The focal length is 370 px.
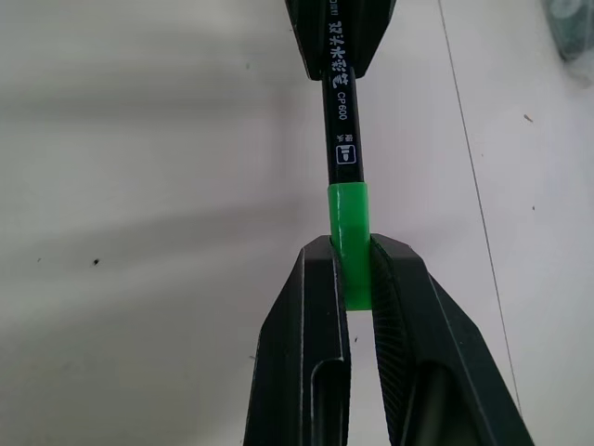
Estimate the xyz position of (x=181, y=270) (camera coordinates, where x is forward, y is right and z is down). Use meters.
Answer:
(0.142, -0.043, 0.019)

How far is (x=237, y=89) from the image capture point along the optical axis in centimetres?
16.6

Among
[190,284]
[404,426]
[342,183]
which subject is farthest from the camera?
[190,284]

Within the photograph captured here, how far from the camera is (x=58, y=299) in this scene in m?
0.120

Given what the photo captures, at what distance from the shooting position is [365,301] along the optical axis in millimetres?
94

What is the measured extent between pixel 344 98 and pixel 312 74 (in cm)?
1.8

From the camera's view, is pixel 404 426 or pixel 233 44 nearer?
pixel 404 426

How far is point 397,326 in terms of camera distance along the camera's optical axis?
66 millimetres

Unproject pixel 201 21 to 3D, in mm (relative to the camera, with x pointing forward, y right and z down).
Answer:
(162, -40, -90)

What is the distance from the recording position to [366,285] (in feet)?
0.309

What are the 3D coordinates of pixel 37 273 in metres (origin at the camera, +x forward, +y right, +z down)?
(0.118, -0.083, 0.017)

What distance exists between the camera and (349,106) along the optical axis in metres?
0.109

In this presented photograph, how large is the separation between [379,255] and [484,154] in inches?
9.36

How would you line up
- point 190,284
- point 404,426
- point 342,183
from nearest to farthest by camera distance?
1. point 404,426
2. point 342,183
3. point 190,284

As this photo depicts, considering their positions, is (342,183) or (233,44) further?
(233,44)

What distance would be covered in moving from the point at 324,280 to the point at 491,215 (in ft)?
0.788

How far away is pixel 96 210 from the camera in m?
0.130

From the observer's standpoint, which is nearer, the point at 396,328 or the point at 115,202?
the point at 396,328

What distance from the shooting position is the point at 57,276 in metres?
0.121

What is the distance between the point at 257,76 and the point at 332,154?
0.085m

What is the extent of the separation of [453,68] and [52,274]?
0.280m

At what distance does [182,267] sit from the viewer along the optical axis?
0.467 ft

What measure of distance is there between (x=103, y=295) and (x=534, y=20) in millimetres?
479
